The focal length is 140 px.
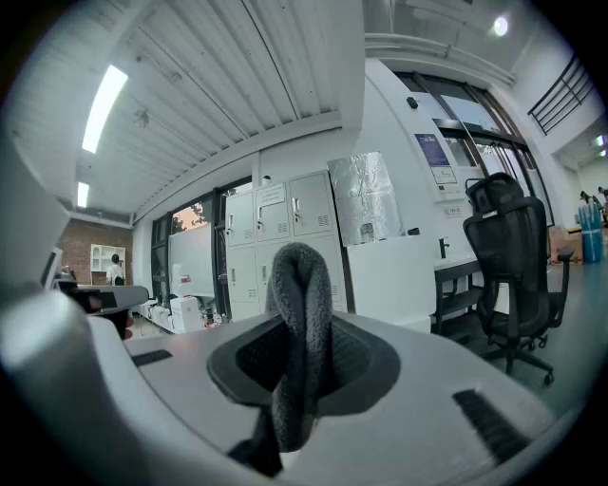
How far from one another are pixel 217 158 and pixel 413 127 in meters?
2.707

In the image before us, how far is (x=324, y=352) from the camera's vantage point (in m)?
0.075

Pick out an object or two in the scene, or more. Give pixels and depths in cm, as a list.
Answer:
- lockers (261,251): 102.0 cm
- folded grey cloth (300,323): 8.3 cm

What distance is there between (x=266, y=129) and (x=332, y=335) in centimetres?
219.1

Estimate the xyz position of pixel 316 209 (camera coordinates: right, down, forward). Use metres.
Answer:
(0.082, -0.206, 0.949)

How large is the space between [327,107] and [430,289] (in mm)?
2033

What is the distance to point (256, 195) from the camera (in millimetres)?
1092

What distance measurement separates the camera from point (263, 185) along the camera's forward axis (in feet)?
3.564

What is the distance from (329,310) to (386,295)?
0.826 meters

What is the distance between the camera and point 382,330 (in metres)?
0.065

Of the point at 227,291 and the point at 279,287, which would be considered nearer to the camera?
the point at 279,287

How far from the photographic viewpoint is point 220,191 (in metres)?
2.219

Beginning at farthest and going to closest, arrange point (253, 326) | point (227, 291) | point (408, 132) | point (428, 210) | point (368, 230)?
1. point (227, 291)
2. point (408, 132)
3. point (428, 210)
4. point (368, 230)
5. point (253, 326)

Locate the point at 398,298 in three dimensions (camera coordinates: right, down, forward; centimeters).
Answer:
(53.7, 33.7, 70.2)

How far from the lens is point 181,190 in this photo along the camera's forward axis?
2.094 metres

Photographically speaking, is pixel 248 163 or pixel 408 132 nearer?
pixel 408 132

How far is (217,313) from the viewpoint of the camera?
177.7cm

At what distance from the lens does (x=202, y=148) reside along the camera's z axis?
1604 millimetres
